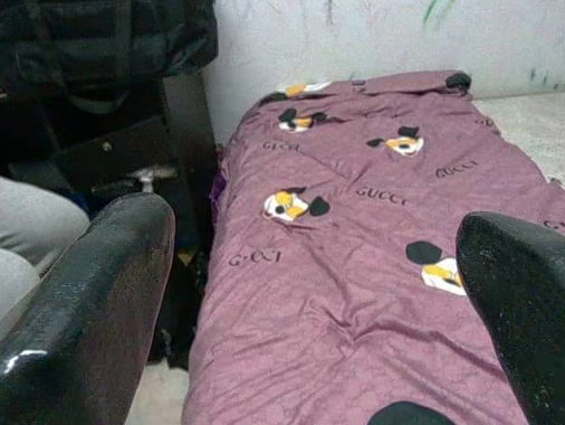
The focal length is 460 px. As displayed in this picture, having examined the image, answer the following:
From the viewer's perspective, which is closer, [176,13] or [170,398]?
[176,13]

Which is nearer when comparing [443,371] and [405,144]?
[443,371]

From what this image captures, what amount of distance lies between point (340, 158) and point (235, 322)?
50.1 cm

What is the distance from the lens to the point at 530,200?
0.77 meters

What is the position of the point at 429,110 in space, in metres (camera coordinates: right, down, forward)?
(0.381, -0.265, 1.165)

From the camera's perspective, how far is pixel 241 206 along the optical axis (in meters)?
0.89

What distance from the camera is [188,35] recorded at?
952mm

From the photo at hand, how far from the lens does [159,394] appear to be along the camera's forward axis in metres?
1.07

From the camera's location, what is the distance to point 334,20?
1.25 metres

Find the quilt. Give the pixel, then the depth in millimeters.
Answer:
[375, 258], 694 millimeters

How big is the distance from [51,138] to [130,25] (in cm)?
33.8

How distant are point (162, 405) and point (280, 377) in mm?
626

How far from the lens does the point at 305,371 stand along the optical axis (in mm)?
538

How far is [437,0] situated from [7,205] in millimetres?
1153

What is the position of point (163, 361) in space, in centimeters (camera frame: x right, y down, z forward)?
(-29.3, 36.7, 114.7)

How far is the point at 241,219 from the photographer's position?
2.772ft

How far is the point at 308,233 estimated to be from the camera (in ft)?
2.58
